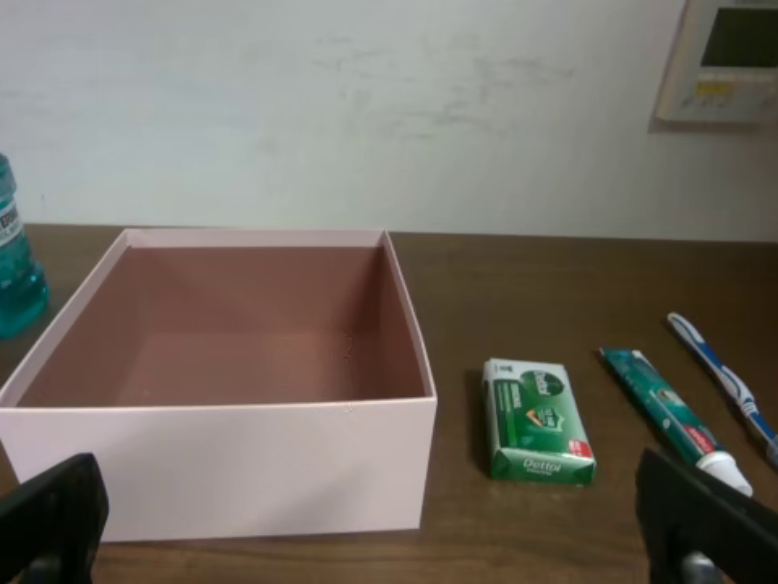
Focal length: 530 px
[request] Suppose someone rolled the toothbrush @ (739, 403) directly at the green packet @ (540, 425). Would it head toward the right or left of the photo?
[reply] Left
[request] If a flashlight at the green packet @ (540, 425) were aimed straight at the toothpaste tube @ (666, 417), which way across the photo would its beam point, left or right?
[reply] Right
